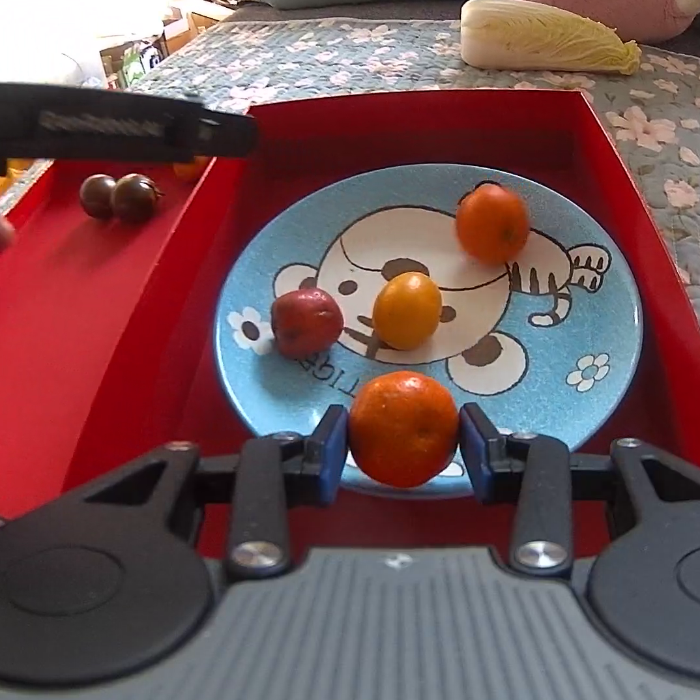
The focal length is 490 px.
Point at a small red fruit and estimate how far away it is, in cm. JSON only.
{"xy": [307, 324], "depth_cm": 21.9}
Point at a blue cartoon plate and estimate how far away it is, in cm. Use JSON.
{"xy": [539, 339], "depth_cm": 23.0}
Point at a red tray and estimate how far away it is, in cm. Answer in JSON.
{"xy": [87, 362], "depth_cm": 24.4}
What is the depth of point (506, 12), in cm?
43.0
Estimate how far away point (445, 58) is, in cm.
50.2
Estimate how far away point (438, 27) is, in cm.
58.3
